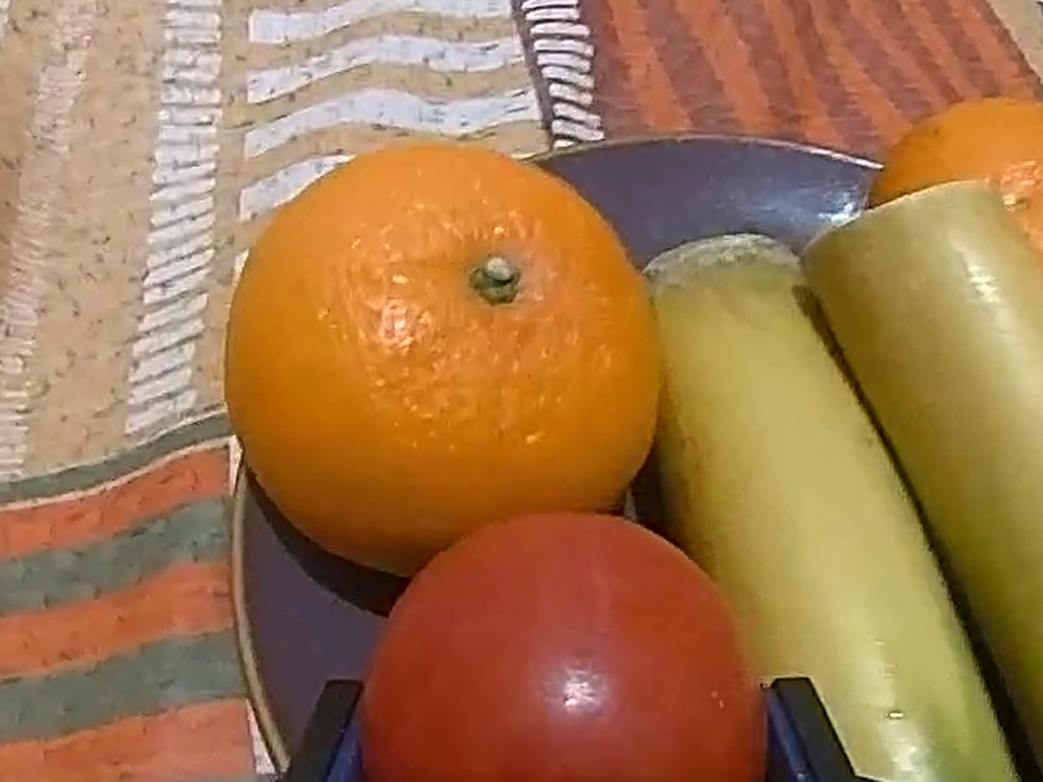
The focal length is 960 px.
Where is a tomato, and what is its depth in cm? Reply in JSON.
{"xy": [560, 717], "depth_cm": 9.0}
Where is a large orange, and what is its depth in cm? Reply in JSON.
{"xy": [438, 323], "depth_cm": 12.3}
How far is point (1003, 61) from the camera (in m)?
0.29
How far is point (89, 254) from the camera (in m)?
0.20
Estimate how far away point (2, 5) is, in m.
0.21
